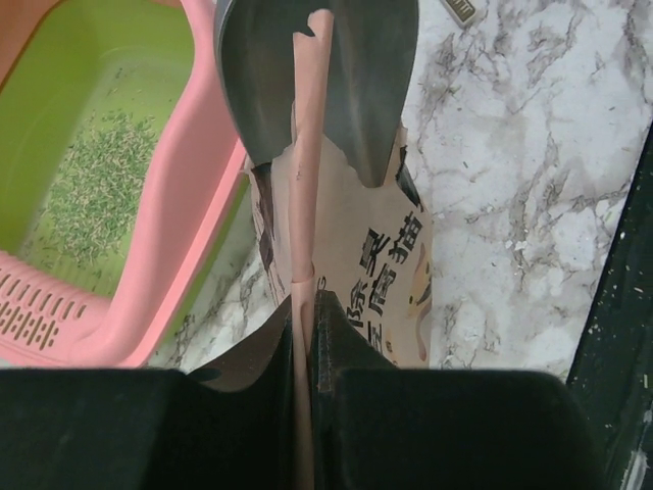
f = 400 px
How much distance lies between point (10, 155) and point (158, 133), point to point, in centimetres? Reply in plain English.

roughly 15.4 centimetres

What is the true 3D distance from point (395, 55) to point (39, 241), in centimetres? Reply in plain English.

That's roughly 47.0 centimetres.

Would you say point (475, 307) or point (39, 241) is farther from the camera? Reply in plain English.

Looks like point (39, 241).

What is the distance between point (475, 307) and point (562, 36), measured point to point, in centimetres? Reply in plain English.

About 29.0 centimetres.

Quick one: point (10, 155) nearer the lens than point (608, 437)? (yes/no)

no

Which is nearer to us in this shot, point (395, 55) or point (562, 36)? Reply in plain English.

Point (395, 55).

For this image, determine the depth of point (158, 133). Measure in centimetres. Reply in plain English.

45.2 centimetres, roughly.

